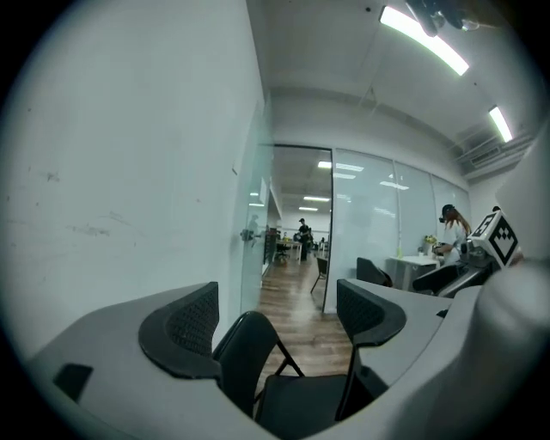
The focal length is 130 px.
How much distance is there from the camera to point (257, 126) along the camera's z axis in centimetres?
113.2

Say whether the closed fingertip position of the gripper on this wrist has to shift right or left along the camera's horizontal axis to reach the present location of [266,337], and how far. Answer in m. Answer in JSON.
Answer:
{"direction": "left", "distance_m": 0.045}

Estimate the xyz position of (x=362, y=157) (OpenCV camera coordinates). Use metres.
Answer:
(1.345, -0.984, 1.737)

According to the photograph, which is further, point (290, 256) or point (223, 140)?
point (290, 256)

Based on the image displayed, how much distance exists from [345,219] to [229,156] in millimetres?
1570

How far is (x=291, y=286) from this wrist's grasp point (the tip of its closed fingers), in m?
2.664

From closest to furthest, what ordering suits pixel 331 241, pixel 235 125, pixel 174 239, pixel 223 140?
pixel 174 239, pixel 223 140, pixel 235 125, pixel 331 241

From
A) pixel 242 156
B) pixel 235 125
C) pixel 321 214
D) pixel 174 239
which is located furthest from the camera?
pixel 321 214

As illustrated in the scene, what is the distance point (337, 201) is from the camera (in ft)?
5.528

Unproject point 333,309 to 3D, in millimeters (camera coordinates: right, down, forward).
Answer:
(772, 1235, 1489)

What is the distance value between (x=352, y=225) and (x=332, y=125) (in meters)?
1.624

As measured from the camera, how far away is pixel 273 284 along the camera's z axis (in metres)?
2.478

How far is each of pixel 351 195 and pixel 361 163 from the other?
1.919ft

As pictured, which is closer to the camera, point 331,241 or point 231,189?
point 231,189

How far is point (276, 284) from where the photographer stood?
2.511 m

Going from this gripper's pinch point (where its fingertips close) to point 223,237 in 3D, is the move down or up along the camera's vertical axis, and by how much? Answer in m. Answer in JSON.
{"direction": "down", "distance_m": 0.058}

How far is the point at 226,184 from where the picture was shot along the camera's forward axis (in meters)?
0.742

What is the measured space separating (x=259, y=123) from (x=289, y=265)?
3930 millimetres

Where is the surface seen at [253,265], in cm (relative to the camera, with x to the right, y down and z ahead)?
(-22.1, 42.5, 114.1)

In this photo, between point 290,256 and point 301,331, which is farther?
point 290,256

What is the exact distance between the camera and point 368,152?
66.89 inches

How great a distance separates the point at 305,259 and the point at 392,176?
3558mm

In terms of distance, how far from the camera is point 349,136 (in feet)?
5.685

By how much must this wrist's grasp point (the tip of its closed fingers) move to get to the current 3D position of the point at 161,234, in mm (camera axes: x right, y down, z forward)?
(-373, -8, 218)

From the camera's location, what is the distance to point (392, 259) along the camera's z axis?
1.525 metres

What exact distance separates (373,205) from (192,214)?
6.949ft

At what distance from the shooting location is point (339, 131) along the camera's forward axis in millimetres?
1748
